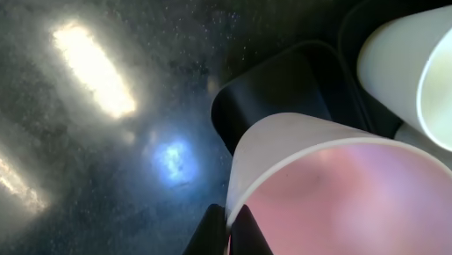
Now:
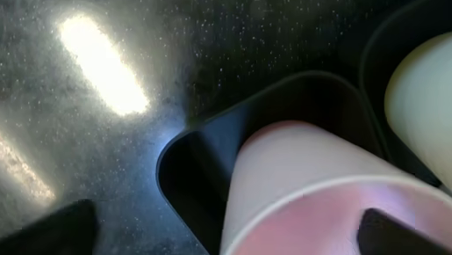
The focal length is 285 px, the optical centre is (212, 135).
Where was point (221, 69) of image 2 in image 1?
[245, 47]
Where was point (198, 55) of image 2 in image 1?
[229, 37]
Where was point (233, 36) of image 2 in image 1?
[253, 24]
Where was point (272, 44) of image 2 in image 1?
[279, 29]
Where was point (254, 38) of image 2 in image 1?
[267, 25]
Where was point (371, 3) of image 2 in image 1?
[345, 1]
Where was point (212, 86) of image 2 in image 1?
[238, 59]
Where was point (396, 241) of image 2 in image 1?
on the gripper
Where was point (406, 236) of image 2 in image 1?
on the gripper
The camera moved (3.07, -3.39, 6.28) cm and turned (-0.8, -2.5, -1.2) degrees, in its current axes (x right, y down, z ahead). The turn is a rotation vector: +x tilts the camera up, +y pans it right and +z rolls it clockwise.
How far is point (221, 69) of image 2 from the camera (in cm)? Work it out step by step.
In image 1: (245, 47)
Lens distortion: small
Without the rotation = (245, 47) rotated by (0.8, 2.5, 1.2) degrees = (260, 43)
Parallax in x = 260 − 221 = 39 px
Pixels from centre = 260 − 212 = 48 px
Depth = (focal length × move right − pixels from centre × move ahead) / parallax = (285 × 3.07 − 48 × 6.28) / 39 = (874.95 − 301.44) / 39 = 573.51 / 39 = 14.7 cm
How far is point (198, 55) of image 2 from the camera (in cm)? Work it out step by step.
In image 1: (229, 37)
Lens distortion: small
Without the rotation = (229, 37) rotated by (0.8, 2.5, 1.2) degrees = (244, 33)
Parallax in x = 244 − 198 = 46 px
Pixels from centre = 244 − 212 = 32 px
Depth = (focal length × move right − pixels from centre × move ahead) / parallax = (285 × 3.07 − 32 × 6.28) / 46 = (874.95 − 200.96) / 46 = 673.99 / 46 = 14.7 cm
